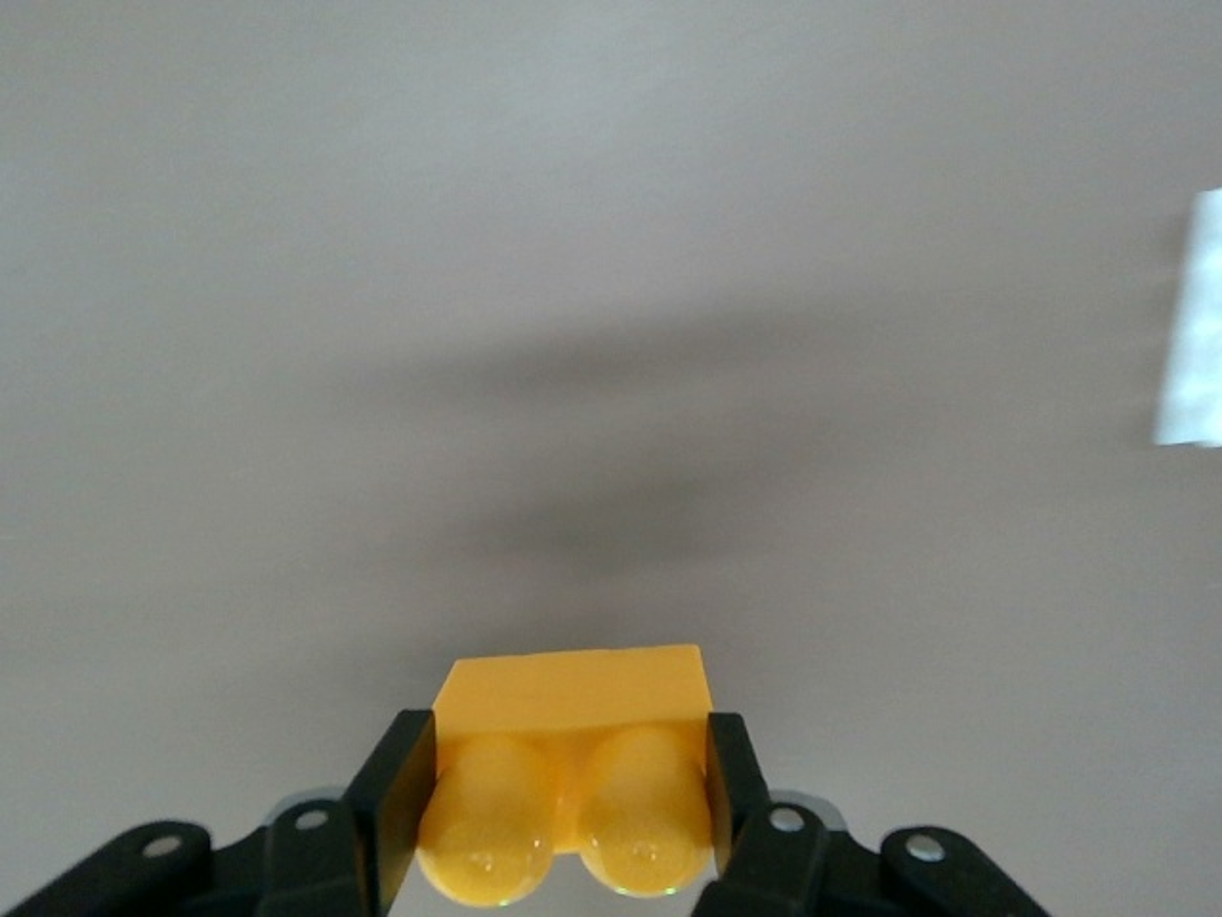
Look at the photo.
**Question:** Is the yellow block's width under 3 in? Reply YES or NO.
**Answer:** YES

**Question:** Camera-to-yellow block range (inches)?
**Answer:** Approx. 5.8 in

